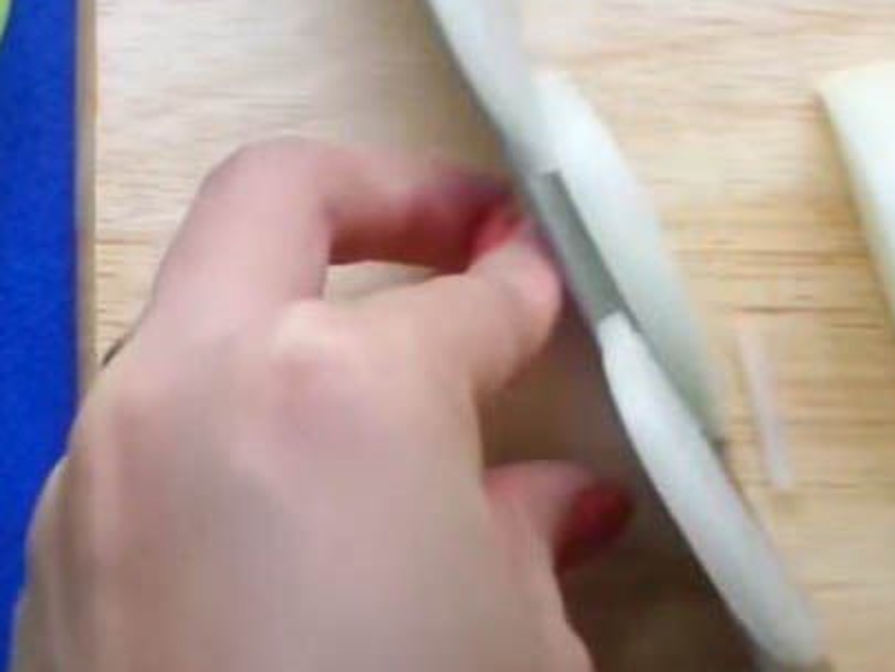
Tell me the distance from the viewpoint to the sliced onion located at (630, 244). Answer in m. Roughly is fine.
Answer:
approximately 0.63 m
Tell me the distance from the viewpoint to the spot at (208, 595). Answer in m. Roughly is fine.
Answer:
approximately 0.57 m
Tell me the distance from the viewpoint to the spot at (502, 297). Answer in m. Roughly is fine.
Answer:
approximately 0.62 m
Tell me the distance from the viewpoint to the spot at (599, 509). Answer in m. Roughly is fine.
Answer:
approximately 0.63 m
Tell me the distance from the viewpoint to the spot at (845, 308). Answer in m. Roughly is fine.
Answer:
approximately 0.65 m
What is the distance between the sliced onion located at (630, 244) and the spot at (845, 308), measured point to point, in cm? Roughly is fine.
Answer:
approximately 5 cm
